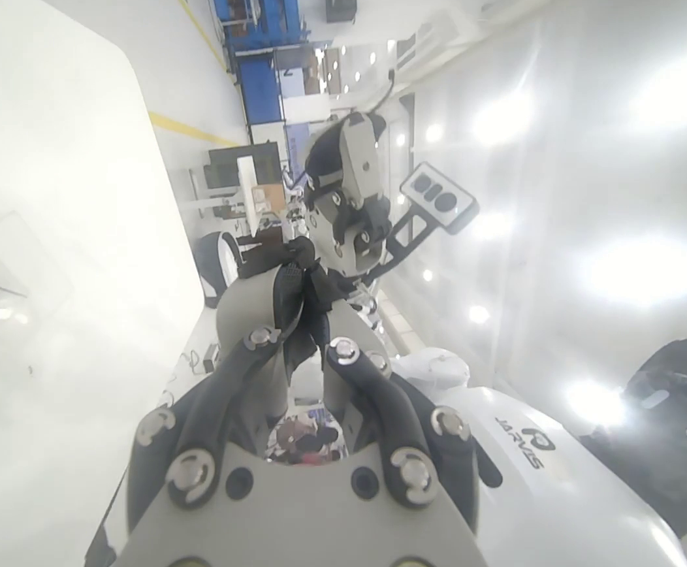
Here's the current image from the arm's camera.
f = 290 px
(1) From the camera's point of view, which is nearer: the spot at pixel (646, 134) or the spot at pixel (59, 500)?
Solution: The spot at pixel (59, 500)
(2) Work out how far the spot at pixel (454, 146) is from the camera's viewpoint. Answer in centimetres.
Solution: 539 cm
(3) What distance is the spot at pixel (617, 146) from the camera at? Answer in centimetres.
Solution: 362 cm
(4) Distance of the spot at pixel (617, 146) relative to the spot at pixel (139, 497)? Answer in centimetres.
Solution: 495 cm
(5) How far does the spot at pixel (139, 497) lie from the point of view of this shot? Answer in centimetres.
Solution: 6 cm
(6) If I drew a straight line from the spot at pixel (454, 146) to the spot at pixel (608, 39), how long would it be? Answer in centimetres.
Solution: 215 cm
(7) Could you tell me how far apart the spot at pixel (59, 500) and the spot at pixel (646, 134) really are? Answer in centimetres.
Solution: 497 cm
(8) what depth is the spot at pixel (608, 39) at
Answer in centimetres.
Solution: 346 cm
